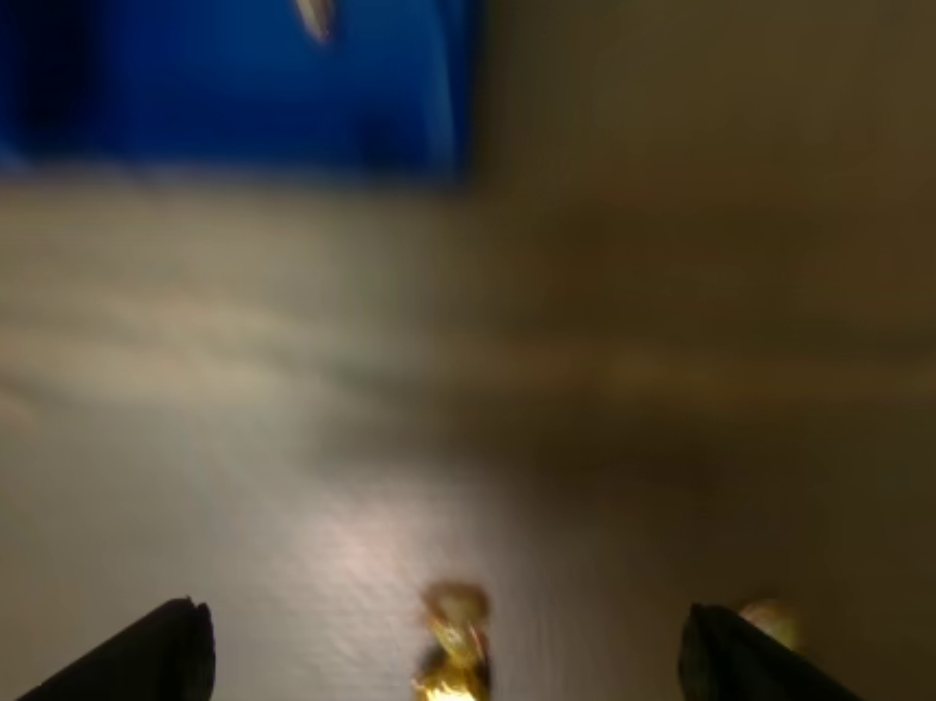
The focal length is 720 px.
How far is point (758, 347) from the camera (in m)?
0.19
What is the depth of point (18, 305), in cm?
18.3
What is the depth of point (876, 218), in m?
0.18
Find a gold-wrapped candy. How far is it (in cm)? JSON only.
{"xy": [451, 678], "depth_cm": 19.3}
